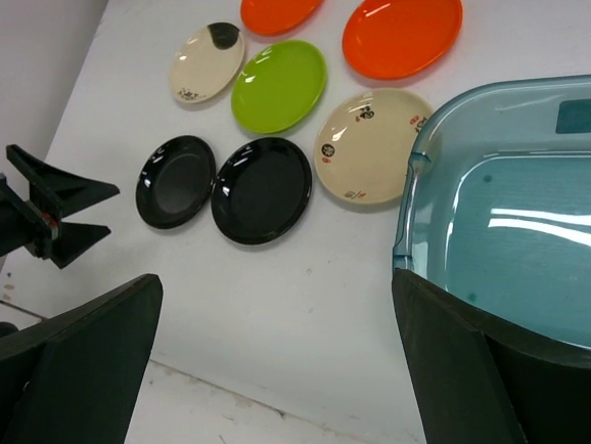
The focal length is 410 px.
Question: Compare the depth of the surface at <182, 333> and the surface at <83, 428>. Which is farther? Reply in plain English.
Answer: The surface at <182, 333> is further.

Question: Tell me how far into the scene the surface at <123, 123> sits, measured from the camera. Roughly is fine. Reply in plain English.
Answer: Somewhere near 72 cm.

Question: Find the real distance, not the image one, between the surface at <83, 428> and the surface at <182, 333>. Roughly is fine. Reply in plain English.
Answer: 46 cm or so.

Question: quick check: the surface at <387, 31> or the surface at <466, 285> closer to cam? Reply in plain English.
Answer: The surface at <466, 285> is nearer.

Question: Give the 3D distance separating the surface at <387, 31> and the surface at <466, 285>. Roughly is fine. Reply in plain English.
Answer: Approximately 34 cm.

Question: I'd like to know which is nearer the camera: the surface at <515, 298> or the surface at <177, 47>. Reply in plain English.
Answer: That would be the surface at <515, 298>.

